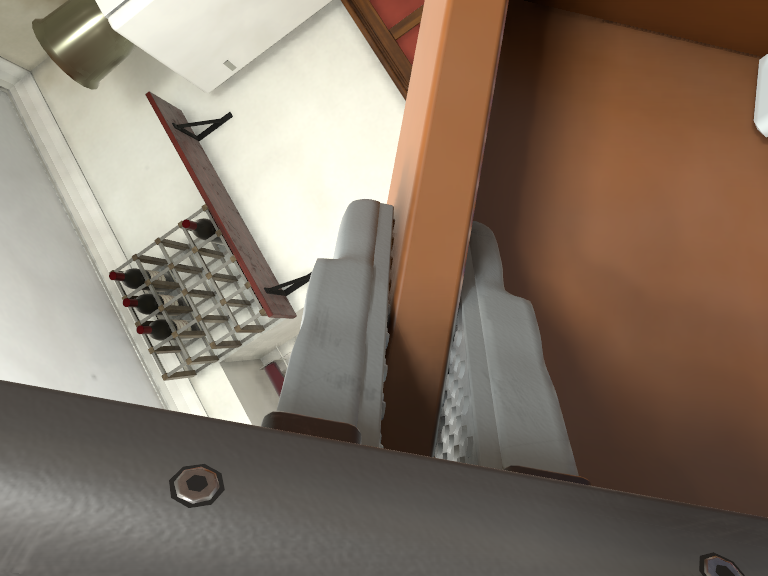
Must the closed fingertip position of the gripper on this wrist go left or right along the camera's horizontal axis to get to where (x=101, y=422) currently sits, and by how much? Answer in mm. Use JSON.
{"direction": "left", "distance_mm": 34}

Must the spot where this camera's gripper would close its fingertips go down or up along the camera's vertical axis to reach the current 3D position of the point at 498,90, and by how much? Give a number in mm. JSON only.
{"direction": "up", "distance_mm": 46}

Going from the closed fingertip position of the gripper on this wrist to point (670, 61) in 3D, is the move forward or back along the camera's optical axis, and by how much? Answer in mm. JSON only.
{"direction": "forward", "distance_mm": 39}

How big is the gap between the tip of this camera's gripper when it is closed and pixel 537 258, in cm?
4.4

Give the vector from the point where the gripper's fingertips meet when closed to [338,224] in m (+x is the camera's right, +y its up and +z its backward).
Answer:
(-0.169, 0.216, -2.164)

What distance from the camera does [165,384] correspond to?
2398 mm

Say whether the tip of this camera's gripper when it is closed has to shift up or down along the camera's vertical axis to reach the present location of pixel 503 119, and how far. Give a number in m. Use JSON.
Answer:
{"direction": "up", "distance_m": 0.038}

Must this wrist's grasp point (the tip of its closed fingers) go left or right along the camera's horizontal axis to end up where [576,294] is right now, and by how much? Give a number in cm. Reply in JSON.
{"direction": "right", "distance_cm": 4.6}

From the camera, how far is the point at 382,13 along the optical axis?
2.318 metres

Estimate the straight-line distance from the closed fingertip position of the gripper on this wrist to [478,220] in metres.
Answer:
0.033

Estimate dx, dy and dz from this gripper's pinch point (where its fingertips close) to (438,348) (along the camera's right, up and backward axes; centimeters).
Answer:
(0.3, -2.0, 3.9)

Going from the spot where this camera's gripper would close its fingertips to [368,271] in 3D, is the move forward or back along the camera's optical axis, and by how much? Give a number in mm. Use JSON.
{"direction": "back", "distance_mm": 34}

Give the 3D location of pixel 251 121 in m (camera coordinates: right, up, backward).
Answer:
(-0.494, 0.620, -2.428)

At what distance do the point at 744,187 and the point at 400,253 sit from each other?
0.414 ft

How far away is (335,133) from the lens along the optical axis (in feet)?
7.683

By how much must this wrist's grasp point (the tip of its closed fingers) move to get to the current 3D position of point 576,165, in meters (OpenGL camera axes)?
(0.047, 0.025, -0.031)

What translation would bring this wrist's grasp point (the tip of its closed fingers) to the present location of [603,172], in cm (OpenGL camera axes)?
(5.5, 2.3, -3.2)

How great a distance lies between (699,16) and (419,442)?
148 millimetres

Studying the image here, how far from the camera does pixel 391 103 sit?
229.6 cm

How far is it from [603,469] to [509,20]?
5.03 inches
